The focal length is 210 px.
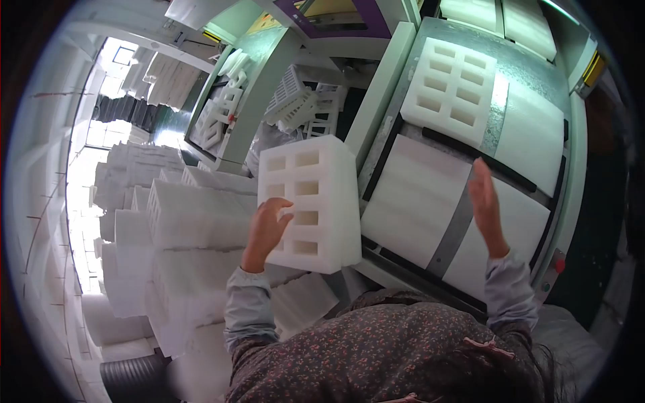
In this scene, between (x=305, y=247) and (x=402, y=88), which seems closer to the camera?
(x=305, y=247)

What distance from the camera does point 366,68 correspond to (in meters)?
1.21

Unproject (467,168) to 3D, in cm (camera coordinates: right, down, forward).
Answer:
(38.0, -11.0, 46.0)

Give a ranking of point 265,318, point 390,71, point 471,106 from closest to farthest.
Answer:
point 265,318 < point 471,106 < point 390,71

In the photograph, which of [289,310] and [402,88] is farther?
[289,310]

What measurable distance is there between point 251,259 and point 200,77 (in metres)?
5.12

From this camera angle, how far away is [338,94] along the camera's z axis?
57.11 inches

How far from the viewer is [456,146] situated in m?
0.47

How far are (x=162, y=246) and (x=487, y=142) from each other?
54.72 inches

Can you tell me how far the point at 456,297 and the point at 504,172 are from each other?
0.38 m

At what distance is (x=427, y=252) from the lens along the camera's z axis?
1.640ft

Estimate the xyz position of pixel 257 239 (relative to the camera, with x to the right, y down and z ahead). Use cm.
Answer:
(-12.8, 5.8, 36.6)

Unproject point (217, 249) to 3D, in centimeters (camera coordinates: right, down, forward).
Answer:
(-65.5, 24.8, 109.9)

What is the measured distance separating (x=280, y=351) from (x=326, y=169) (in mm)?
362

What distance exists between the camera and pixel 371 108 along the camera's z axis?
1.891 ft

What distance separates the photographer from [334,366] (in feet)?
0.59

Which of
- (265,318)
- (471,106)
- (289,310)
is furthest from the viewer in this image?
(289,310)

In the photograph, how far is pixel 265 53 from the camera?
0.89 metres

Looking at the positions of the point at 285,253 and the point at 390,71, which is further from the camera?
the point at 390,71

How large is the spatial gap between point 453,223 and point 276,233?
0.44 meters

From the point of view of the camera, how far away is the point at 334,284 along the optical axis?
1498mm

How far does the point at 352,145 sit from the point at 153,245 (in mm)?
1046

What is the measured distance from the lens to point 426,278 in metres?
0.51
